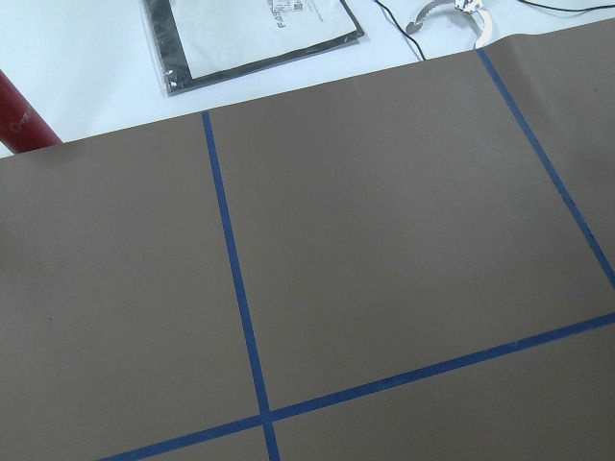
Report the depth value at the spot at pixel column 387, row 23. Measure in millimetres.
816
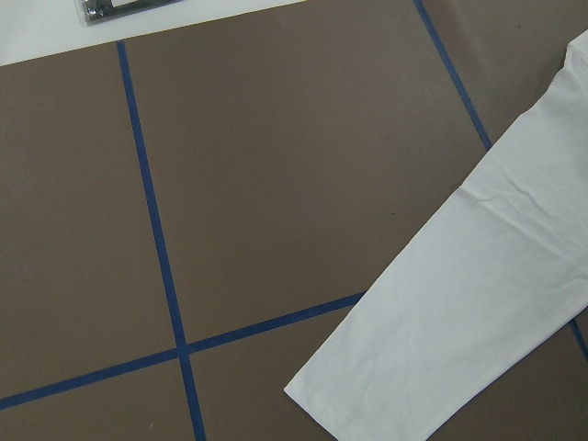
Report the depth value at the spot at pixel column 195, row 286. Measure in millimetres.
455
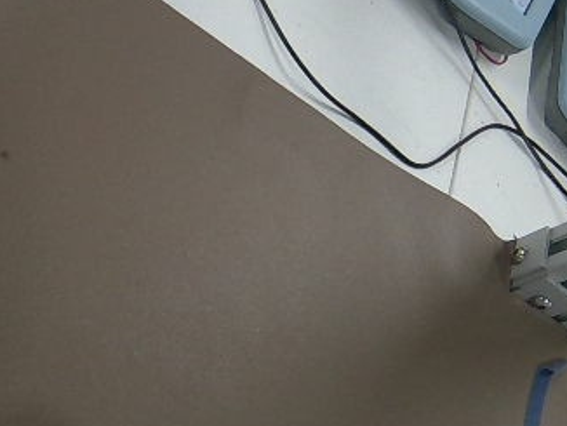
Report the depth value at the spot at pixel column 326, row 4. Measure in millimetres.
612
